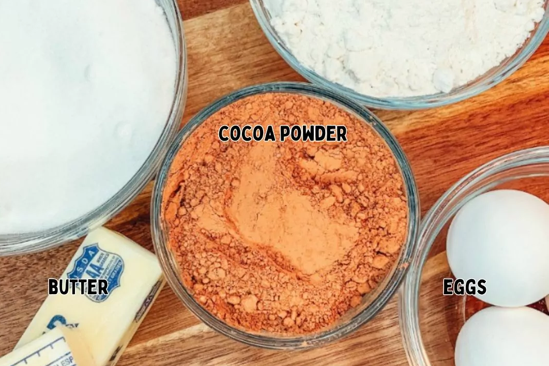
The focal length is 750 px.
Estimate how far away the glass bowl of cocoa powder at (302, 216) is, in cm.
28.2
